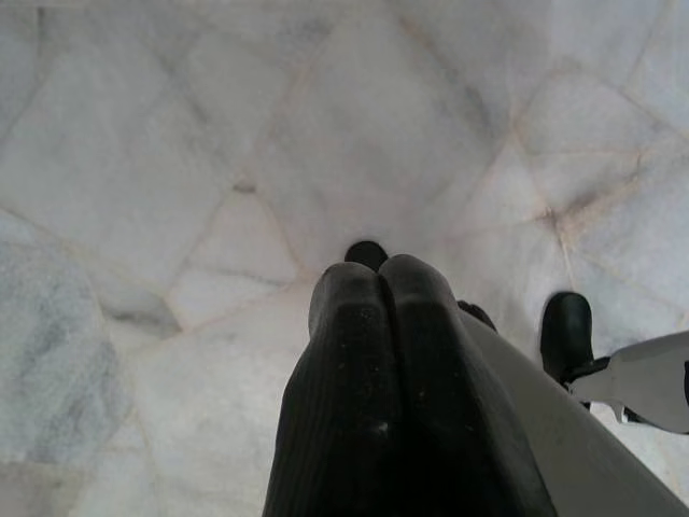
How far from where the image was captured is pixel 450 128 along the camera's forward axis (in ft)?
2.076

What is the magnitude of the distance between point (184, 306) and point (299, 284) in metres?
0.172

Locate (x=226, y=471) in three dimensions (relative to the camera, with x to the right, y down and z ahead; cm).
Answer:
(-17.9, 31.5, 65.2)

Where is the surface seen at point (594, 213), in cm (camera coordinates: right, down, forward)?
(36.3, -6.7, 64.0)

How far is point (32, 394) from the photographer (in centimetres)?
64.7

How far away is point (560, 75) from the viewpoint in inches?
25.10

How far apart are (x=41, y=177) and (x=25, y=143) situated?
0.174ft

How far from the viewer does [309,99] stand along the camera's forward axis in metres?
0.630

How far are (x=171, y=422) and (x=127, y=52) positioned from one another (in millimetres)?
546

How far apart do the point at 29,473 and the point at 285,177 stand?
1.902 ft

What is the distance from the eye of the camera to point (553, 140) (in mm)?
637

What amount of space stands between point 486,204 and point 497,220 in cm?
2.9

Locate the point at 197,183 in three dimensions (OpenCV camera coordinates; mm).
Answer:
(-216, -110, 634)

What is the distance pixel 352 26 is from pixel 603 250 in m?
0.490

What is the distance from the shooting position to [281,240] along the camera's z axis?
0.636 meters

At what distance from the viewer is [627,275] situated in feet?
2.109

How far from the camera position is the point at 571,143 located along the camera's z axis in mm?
638

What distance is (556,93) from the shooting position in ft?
2.091
